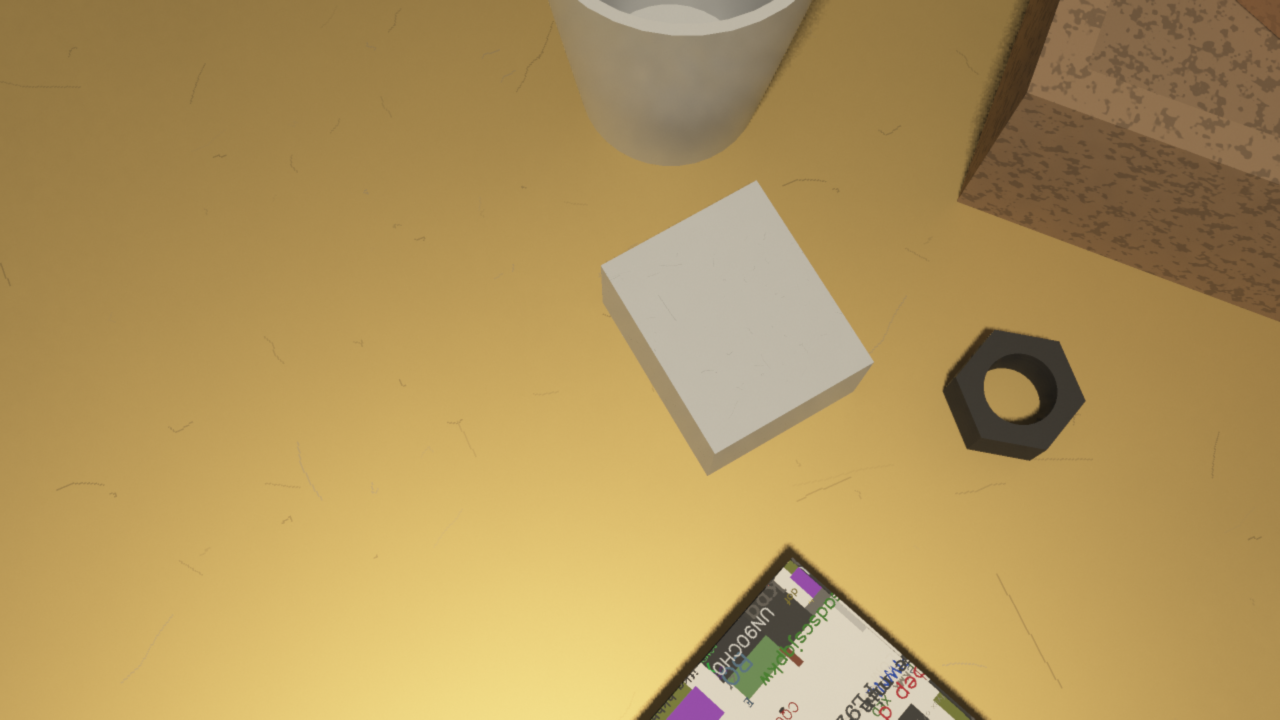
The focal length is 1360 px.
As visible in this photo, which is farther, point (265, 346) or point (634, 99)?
point (265, 346)

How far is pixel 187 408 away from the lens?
1.305ft

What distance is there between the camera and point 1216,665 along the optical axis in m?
0.382

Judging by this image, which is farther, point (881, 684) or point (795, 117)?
point (795, 117)

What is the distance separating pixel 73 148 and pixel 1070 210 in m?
0.300

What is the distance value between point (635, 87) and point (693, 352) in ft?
0.236

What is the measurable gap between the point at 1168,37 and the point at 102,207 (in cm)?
33.4

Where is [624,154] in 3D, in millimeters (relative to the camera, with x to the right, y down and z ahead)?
(-5, -63, 420)

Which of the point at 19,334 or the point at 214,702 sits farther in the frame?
the point at 19,334

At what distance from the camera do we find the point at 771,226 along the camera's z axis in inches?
14.88

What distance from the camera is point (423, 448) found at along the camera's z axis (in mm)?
396

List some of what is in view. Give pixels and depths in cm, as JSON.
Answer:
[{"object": "block", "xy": [733, 327], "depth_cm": 37.0}]

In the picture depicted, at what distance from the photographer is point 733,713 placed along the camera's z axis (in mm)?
354

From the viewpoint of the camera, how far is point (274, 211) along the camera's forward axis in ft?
1.357

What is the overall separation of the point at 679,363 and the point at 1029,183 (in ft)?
0.376

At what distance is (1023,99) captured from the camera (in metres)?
0.348

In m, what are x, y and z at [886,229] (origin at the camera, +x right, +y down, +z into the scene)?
(0.075, -0.040, 0.414)

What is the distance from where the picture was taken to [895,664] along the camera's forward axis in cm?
35.8
